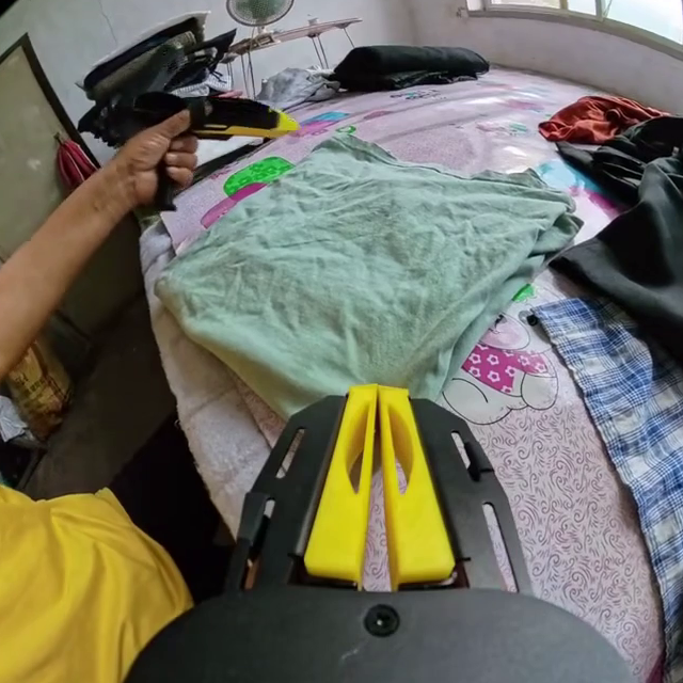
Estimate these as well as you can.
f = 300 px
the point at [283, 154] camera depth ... 0.671 m.
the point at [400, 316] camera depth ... 0.251 m.
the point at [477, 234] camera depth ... 0.291 m.
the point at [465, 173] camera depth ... 0.443 m.
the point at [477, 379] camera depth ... 0.226 m.
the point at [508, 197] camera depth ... 0.328 m.
